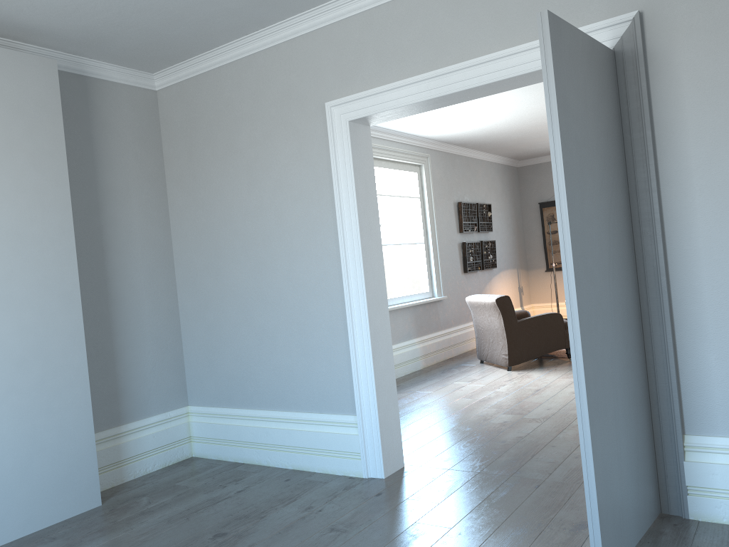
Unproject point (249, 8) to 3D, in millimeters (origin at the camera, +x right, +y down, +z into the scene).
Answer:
(-649, -1471, 3566)

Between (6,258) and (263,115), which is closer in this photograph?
(6,258)

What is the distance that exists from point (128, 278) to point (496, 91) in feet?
8.75

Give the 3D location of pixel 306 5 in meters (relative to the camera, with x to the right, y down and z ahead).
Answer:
(-0.33, -1.50, 3.59)

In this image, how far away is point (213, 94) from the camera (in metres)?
4.26

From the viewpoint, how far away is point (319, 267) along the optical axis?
383cm

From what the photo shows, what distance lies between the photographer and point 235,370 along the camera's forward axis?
169 inches

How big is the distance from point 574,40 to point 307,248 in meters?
1.99

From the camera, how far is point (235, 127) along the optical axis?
416cm

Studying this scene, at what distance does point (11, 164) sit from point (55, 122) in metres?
0.38

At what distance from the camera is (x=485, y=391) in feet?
18.8

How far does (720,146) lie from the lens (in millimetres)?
2607

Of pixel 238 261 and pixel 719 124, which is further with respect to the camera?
pixel 238 261

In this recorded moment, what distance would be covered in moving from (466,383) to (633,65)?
3962 millimetres

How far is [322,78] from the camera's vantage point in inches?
147

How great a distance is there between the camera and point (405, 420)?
4944 mm

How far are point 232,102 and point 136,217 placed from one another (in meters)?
1.04

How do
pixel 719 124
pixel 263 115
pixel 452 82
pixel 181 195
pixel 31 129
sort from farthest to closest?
pixel 181 195
pixel 263 115
pixel 31 129
pixel 452 82
pixel 719 124

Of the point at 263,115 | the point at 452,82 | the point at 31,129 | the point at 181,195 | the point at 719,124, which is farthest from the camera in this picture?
the point at 181,195

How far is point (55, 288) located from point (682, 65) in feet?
11.0

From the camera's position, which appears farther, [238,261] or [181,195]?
[181,195]

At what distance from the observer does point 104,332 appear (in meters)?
4.08

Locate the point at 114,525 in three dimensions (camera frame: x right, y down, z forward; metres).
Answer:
(-1.32, 1.35, 3.32)
